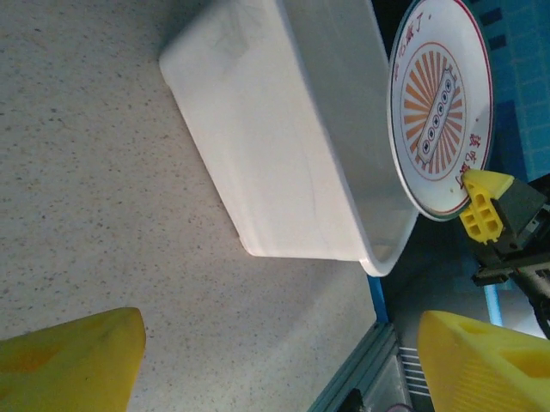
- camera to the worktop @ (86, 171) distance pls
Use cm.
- Approx. 29.8 cm.
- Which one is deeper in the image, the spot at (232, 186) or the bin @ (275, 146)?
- The spot at (232, 186).
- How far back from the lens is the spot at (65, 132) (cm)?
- Approx. 28.8 cm.
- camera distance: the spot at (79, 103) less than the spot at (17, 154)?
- No.
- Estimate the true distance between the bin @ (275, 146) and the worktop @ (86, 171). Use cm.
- Approx. 17.2 cm.
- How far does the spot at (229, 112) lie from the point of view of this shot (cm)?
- Approx. 33.3 cm.
